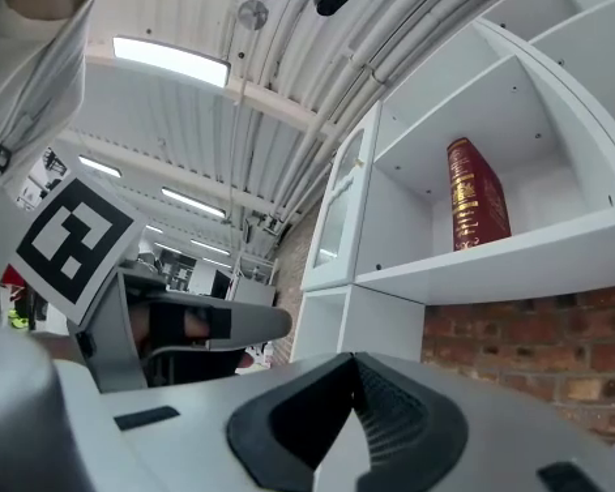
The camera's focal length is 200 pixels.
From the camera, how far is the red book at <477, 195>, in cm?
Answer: ~23.2 cm
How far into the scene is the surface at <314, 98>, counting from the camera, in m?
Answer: ~1.546 m
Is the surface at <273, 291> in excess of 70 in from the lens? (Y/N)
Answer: Y
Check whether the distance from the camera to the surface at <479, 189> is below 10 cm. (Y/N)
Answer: N
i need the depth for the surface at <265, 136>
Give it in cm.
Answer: ~210.6 cm
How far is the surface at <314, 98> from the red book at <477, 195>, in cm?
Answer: ~180.6 cm
